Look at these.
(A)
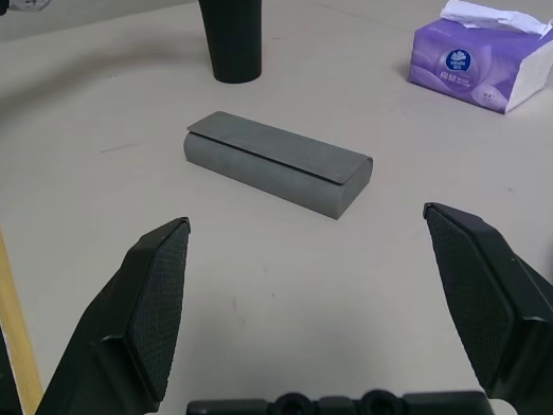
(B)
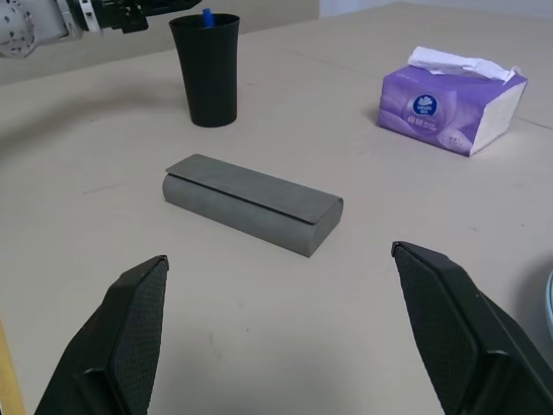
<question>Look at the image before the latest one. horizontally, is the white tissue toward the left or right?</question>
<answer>right</answer>
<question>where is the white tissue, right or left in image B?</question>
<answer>right</answer>
